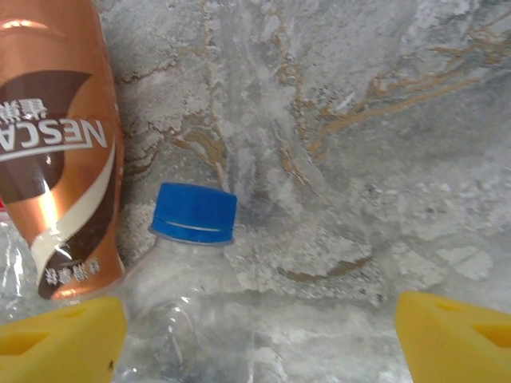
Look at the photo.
Vertical direction only, in the image: which way is the blue cap at (192, 213) from the brown bottle at (61, 133), up or down?
Down.

Which direction, right or left, would a robot push the blue-capped bottle at (190, 334) to get it to the brown bottle at (61, 133)?
Left.

Picture-wise, is the blue-capped bottle at (190, 334) up or down from the brown bottle at (61, 133)?
Down.

